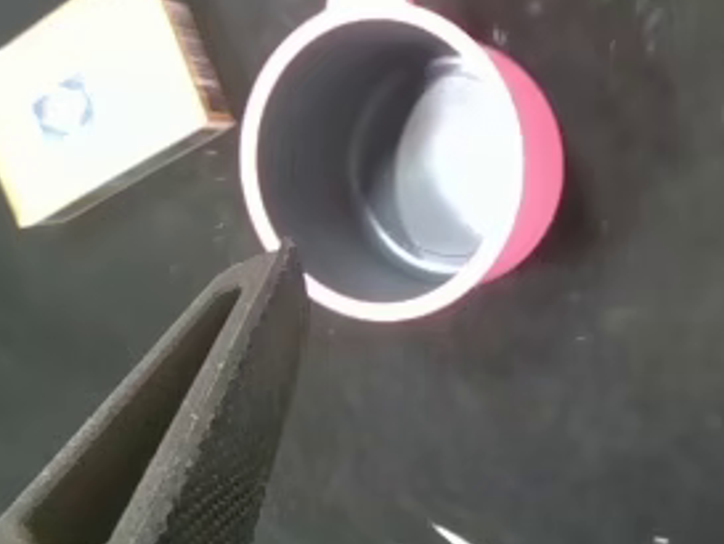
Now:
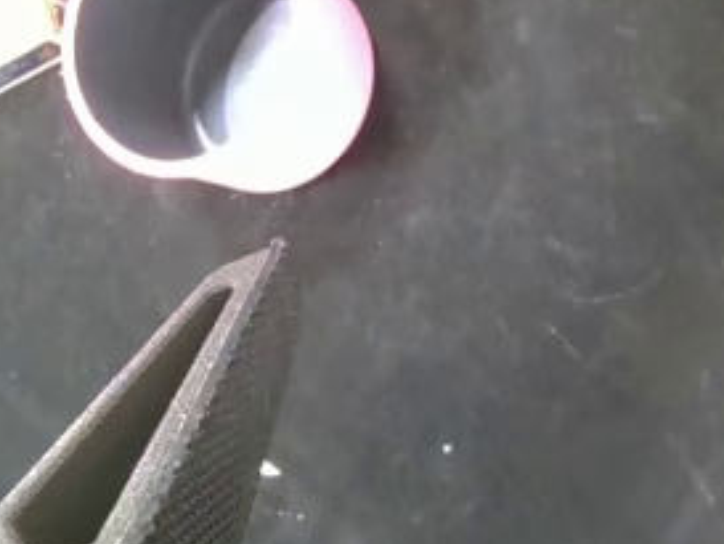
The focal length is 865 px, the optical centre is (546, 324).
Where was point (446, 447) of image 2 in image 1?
[661, 539]
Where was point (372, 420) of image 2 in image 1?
[581, 513]
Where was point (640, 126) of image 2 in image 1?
out of view
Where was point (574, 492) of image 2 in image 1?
out of view
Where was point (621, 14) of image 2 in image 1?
out of view
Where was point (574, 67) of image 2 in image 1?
out of view
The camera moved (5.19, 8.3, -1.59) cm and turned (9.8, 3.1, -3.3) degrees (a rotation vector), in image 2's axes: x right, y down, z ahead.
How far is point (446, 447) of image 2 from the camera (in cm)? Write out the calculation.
Same point in image 1: (661, 539)
Lens distortion: small
With the camera's turn undone = (661, 539) rotated by (-9.8, -3.1, 3.3) degrees = (601, 708)
Shift in y = 708 - 447 = 261 px
Pixels from centre = 708 - 324 = 384 px
Depth = (focal length * move down - pixels from centre * move ahead) / shift = (865 * 8.3 - 384 * (-1.59)) / 261 = (7179.5 - (-610.56)) / 261 = 7790.06 / 261 = 29.8 cm
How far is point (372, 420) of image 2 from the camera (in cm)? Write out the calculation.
Same point in image 1: (581, 513)
Lens distortion: small
With the camera's turn undone = (581, 513) rotated by (-9.8, -3.1, 3.3) degrees = (519, 676)
Shift in y = 676 - 420 = 256 px
Pixels from centre = 676 - 324 = 352 px
Depth = (focal length * move down - pixels from centre * move ahead) / shift = (865 * 8.3 - 352 * (-1.59)) / 256 = (7179.5 - (-559.68)) / 256 = 7739.18 / 256 = 30.2 cm
